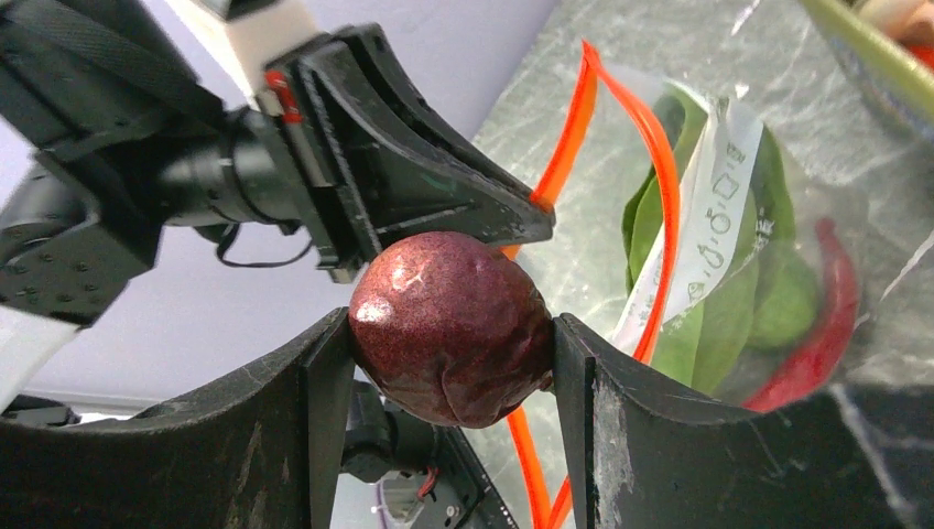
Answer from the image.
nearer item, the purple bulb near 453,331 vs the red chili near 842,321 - The purple bulb
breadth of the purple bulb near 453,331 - 0.055 m
